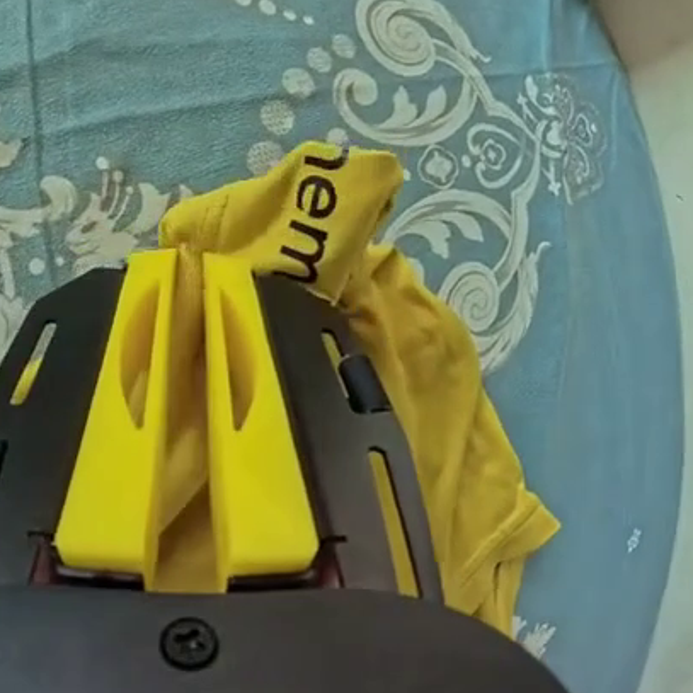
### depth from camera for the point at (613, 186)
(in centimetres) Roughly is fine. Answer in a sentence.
Along the camera's viewing axis, the point at (613, 186) is 47 cm out.

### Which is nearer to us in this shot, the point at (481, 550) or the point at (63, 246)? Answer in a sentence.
Looking at the point at (481, 550) and the point at (63, 246), the camera sits closer to the point at (63, 246).

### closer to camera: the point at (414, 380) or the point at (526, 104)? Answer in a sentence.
Of the point at (414, 380) and the point at (526, 104), the one in front from the camera's view is the point at (414, 380).

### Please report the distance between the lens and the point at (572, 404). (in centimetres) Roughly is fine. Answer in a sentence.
The distance from the camera to the point at (572, 404) is 42 cm.

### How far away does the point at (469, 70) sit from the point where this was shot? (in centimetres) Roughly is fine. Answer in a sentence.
From the viewpoint of this photo, the point at (469, 70) is 35 cm away.

